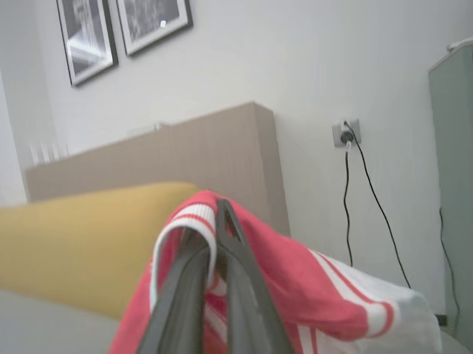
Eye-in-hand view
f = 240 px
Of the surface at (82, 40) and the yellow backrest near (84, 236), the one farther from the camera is the surface at (82, 40).
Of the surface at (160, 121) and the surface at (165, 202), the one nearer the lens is the surface at (165, 202).
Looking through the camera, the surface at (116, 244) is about 62.1 centimetres away.
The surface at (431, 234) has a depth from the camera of 81.6 centimetres.
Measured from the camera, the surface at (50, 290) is 75.9 centimetres away.
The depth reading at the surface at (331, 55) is 88.3 centimetres.
